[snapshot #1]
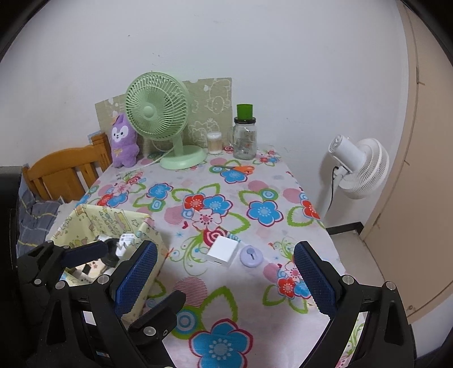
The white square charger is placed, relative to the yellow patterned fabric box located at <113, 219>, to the right in this shot.
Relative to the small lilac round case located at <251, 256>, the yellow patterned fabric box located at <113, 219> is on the left in the image.
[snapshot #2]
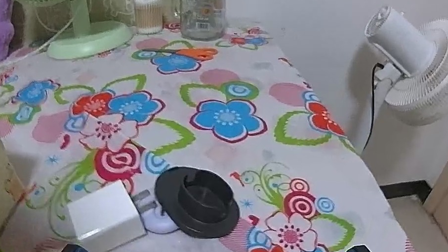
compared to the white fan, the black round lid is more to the left in this shot.
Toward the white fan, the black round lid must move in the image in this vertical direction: up.
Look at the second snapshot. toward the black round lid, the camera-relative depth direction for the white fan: closer
